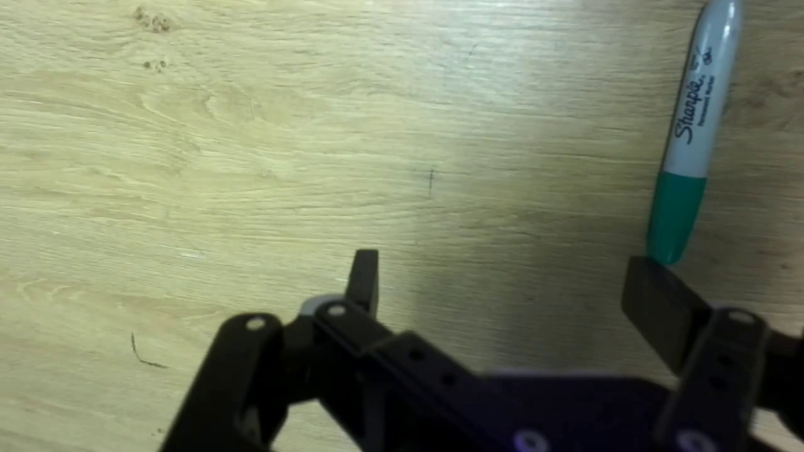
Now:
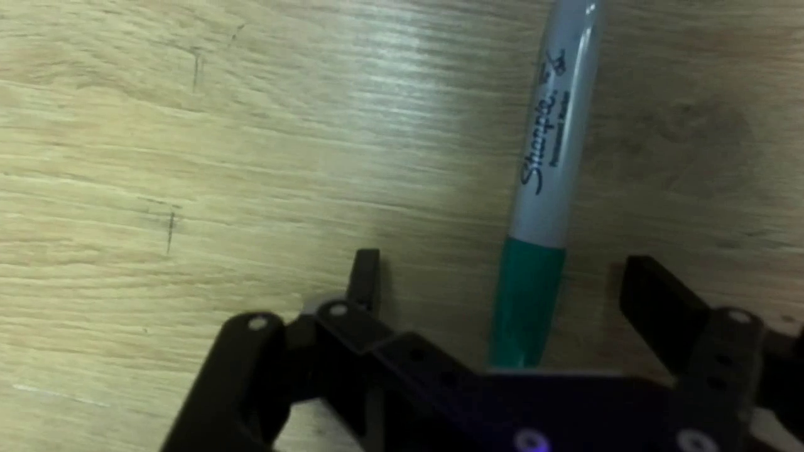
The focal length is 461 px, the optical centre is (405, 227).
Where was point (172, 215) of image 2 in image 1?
[431, 171]
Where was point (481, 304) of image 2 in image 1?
[640, 216]
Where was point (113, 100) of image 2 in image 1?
[391, 101]
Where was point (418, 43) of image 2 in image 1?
[598, 45]
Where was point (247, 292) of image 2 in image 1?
[481, 216]
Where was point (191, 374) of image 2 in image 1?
[445, 268]
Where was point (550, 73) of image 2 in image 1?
[699, 62]
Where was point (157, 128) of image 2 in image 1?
[420, 117]
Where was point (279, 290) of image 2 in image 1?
[502, 214]
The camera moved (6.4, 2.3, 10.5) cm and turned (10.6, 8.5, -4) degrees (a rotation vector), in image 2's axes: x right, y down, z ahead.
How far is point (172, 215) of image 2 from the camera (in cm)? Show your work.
Match in image 1: (431, 171)
Lens distortion: small
Without the rotation = (431, 171) rotated by (-10.6, -8.5, 4) degrees = (363, 256)
Disparity in x = 363 - 172 = 191 px
Pixels from centre = 363 - 405 = -42 px
Depth = (focal length * move right - pixels from centre * move ahead) / disparity = (461 * 6.4 - (-42) * 10.5) / 191 = (2950.4 - (-441)) / 191 = 3391.4 / 191 = 17.8 cm
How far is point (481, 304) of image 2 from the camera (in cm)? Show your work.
Match in image 1: (640, 216)
Lens distortion: small
Without the rotation = (640, 216) rotated by (-10.6, -8.5, 4) degrees = (559, 314)
Disparity in x = 559 - 481 = 78 px
Pixels from centre = 559 - 405 = 154 px
Depth = (focal length * move right - pixels from centre * move ahead) / disparity = (461 * 6.4 - 154 * 10.5) / 78 = (2950.4 - 1617) / 78 = 1333.4 / 78 = 17.1 cm
